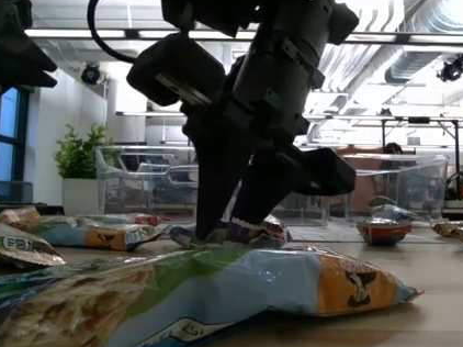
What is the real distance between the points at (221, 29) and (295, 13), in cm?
5.7
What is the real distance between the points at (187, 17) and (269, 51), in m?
0.073
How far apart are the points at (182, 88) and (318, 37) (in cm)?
11.7
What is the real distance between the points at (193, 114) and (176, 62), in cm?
10.6
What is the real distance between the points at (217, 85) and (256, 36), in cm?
8.7
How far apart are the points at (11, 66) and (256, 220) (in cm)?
37.6
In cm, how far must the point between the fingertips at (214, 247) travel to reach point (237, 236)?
1.7
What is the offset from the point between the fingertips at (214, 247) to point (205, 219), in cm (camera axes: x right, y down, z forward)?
-0.5, -2.0, -0.7
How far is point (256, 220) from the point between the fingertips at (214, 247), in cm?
3.3
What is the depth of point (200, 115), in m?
0.236
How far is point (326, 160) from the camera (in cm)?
27.6
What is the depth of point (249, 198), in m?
0.254
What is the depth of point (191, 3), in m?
0.265
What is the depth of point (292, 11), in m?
0.267
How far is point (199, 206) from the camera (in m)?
0.238
